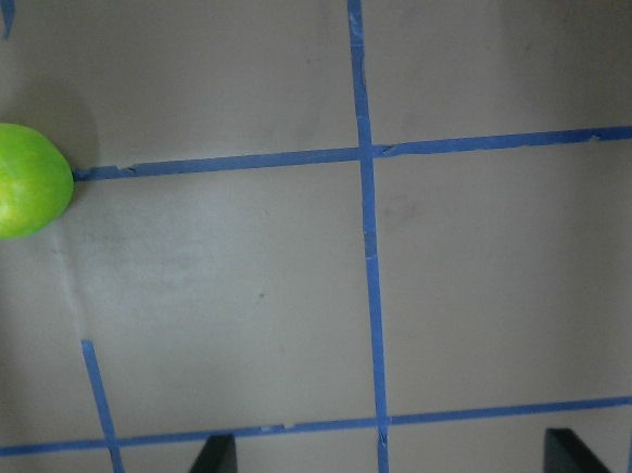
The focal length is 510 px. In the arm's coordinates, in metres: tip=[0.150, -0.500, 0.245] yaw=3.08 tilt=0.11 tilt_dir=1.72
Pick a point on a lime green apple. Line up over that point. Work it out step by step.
Lime green apple: pixel (37, 184)
Spot straight below the gripper: (357, 261)
Offset right in the picture ≈ -0.215 m
Offset up in the picture ≈ 0.071 m
Picture right, in the arm's axes = (cos(yaw), sin(yaw)) = (cos(3.08), sin(3.08)) = (-0.998, 0.062)
Picture up, in the arm's axes = (-sin(yaw), cos(yaw)) = (-0.062, -0.998)
Move = offset right × picture right + offset up × picture up = -0.215 × (-0.998, 0.062) + 0.071 × (-0.062, -0.998) = (0.210, -0.084) m
Target = tip + move = (0.150, -0.500) + (0.210, -0.084) = (0.360, -0.584) m
Distance to move = √(0.210² + (-0.084)²) = 0.226 m
Lined up to begin with (within 0.02 m)? 0.226 ≥ 0.02, so no
